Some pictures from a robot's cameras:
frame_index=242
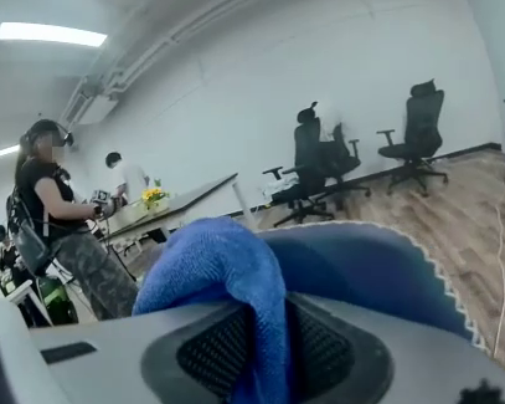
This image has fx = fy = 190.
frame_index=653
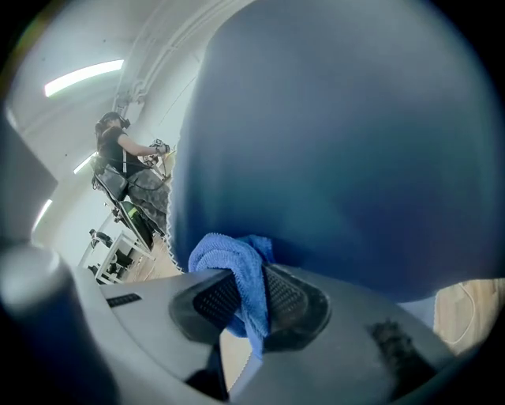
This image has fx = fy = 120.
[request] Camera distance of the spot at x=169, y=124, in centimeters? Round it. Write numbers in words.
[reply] Two hundred thirty-eight centimetres
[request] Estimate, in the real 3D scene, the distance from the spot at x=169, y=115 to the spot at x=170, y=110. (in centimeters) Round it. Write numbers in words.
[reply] Fourteen centimetres
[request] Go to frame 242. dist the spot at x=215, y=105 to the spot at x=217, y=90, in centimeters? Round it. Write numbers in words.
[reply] Twenty-two centimetres
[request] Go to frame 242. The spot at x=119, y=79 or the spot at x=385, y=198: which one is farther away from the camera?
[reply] The spot at x=119, y=79
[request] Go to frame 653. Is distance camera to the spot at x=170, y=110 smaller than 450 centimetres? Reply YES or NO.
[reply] YES
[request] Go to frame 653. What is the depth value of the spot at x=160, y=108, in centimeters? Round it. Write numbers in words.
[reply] Two hundred seven centimetres
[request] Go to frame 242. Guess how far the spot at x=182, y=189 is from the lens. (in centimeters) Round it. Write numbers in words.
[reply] Three hundred twenty-five centimetres
